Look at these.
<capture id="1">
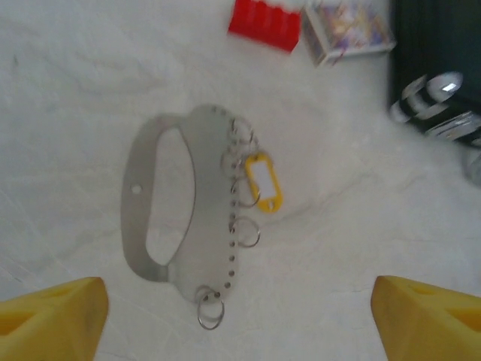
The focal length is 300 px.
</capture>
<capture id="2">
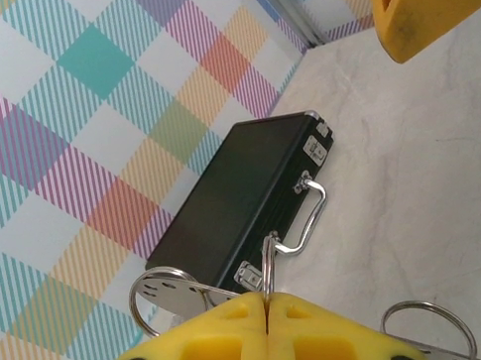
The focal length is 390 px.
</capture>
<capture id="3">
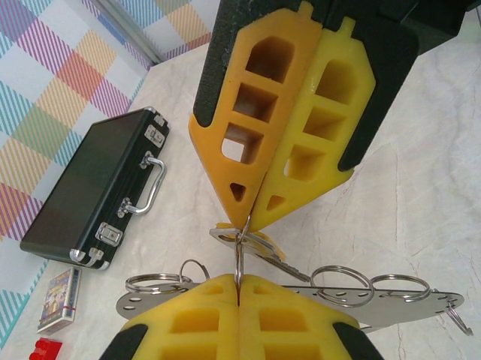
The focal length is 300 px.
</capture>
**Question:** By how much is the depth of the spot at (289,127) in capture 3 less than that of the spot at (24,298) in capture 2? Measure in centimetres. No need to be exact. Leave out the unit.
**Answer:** 49

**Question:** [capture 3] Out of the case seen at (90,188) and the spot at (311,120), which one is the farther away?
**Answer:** case seen at (90,188)

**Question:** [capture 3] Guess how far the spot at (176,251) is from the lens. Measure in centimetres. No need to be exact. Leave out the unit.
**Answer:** 41

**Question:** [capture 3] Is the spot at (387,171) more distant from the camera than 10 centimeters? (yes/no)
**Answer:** yes

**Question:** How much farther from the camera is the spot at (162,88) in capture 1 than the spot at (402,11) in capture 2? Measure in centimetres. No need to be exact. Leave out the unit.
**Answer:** 11

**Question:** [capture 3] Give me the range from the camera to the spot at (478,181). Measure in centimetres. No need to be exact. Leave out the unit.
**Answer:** 26

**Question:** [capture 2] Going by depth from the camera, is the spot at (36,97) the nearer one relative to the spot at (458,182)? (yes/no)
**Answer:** no

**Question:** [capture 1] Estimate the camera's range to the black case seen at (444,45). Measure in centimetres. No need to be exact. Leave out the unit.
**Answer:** 25

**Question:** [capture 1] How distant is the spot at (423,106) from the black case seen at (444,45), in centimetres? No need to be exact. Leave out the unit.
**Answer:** 5

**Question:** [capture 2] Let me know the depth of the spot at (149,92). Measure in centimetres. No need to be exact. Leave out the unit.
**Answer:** 68

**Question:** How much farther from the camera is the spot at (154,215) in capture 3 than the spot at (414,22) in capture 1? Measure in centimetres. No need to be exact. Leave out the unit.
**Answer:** 19

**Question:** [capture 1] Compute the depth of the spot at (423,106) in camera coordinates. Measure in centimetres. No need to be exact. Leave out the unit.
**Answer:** 26

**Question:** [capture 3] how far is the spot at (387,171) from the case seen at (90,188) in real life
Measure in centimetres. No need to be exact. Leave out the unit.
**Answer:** 45

